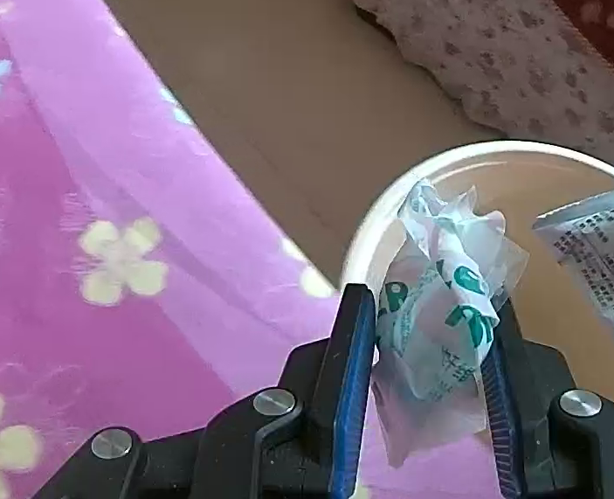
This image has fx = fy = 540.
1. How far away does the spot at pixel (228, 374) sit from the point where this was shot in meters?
0.183 metres from the camera.
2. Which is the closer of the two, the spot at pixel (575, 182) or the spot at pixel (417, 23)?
The spot at pixel (575, 182) is closest.
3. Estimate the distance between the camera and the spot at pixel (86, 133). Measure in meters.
Around 0.234 metres.
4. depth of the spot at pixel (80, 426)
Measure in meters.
Estimated at 0.170 metres.
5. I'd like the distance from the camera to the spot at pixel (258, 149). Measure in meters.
The depth is 0.812 metres.
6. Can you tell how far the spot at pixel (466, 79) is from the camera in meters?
Roughly 0.787 metres from the viewpoint.
